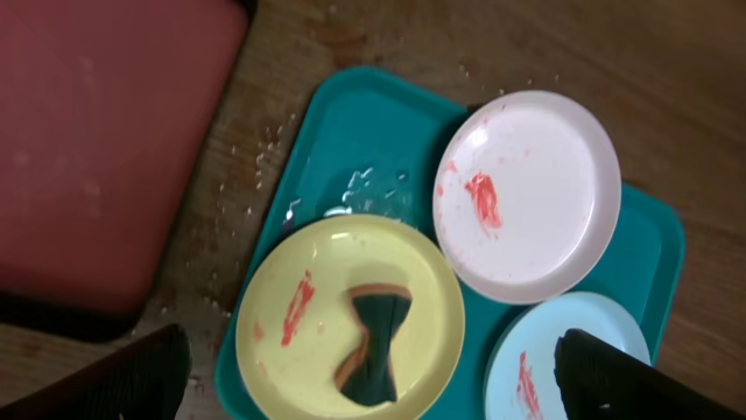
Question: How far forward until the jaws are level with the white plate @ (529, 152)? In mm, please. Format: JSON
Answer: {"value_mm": 266}

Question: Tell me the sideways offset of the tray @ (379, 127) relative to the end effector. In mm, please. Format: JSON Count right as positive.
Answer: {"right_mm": 5}

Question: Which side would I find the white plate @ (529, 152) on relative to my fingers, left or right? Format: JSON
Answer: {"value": "right"}

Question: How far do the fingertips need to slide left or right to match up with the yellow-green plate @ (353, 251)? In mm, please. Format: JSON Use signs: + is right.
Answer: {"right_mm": -17}

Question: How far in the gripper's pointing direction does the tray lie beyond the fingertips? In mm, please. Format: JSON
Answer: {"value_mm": 253}

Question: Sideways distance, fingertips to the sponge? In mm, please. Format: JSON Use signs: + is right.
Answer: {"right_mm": 7}

